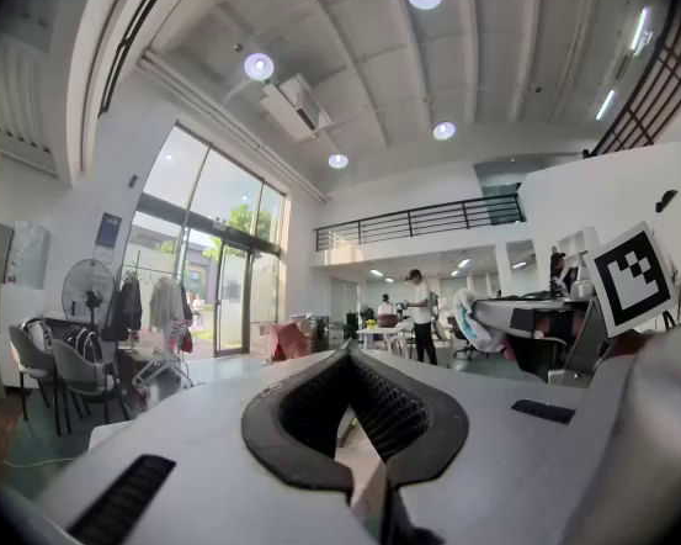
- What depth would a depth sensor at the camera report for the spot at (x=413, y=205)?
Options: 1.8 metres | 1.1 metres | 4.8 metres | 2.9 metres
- 4.8 metres
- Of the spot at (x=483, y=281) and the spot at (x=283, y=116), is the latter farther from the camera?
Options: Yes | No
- No
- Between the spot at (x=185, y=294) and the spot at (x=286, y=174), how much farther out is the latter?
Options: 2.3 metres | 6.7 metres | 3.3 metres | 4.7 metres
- 2.3 metres
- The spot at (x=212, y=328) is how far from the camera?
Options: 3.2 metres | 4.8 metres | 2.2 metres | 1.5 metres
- 3.2 metres
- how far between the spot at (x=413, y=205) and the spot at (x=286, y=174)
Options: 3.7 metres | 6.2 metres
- 3.7 metres
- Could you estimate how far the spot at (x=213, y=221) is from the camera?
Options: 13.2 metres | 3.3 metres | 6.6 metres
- 3.3 metres
